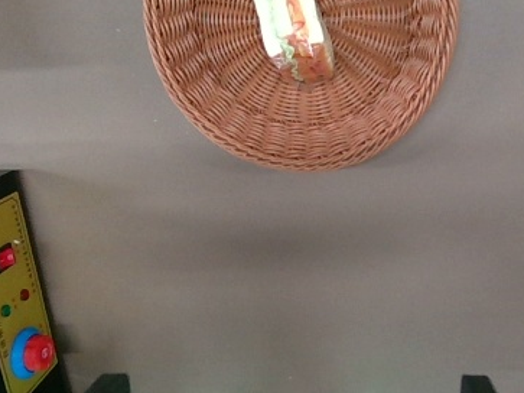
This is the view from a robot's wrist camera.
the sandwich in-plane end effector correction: left 3.1 cm, then up 16.7 cm
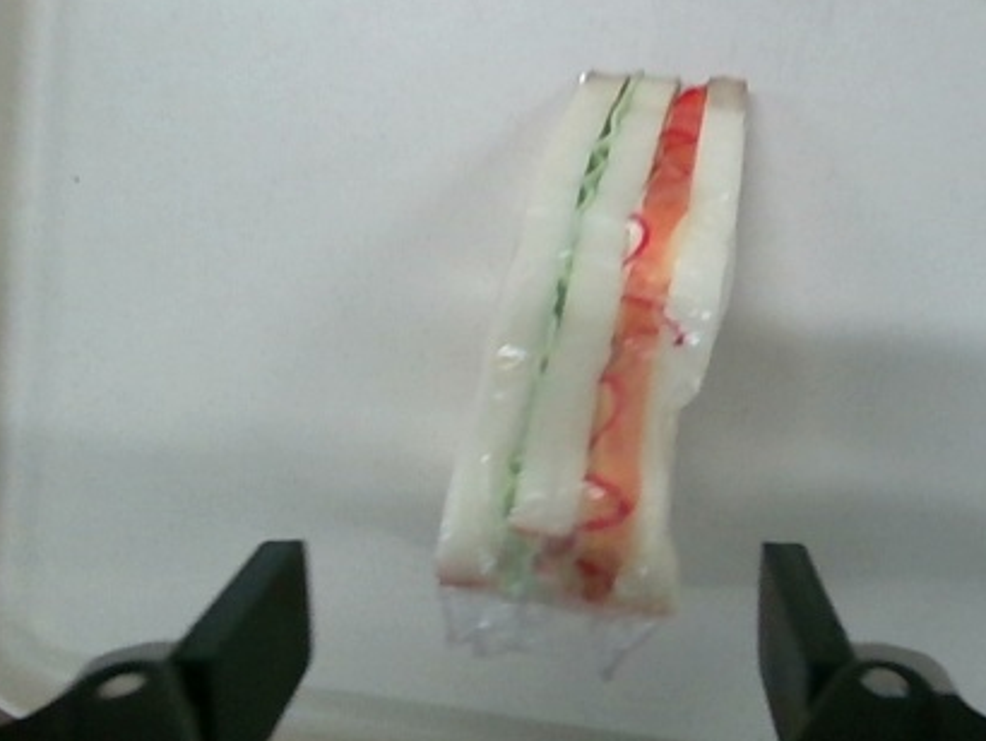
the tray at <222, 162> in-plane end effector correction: left 10.0 cm, then up 6.5 cm
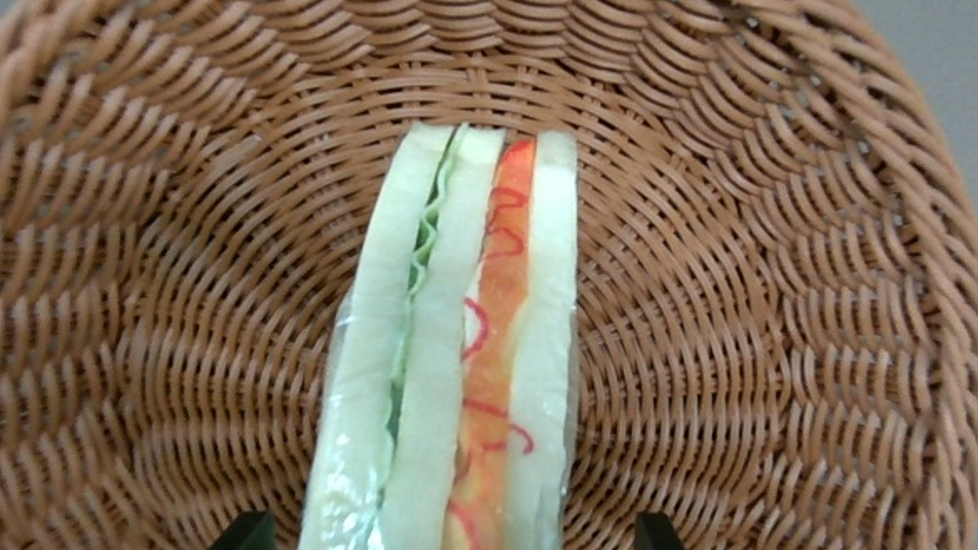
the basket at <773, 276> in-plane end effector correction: right 9.7 cm, then up 5.8 cm
